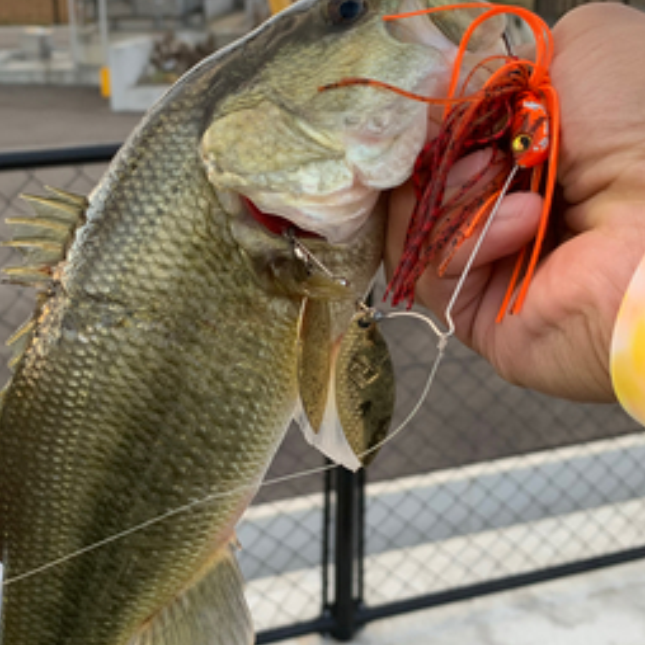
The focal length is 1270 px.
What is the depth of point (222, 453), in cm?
41.7
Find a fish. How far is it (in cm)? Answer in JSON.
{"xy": [171, 394], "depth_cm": 40.6}
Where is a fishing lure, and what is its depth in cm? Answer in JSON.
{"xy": [493, 128], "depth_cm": 39.7}
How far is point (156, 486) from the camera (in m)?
0.413
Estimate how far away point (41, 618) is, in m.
0.420
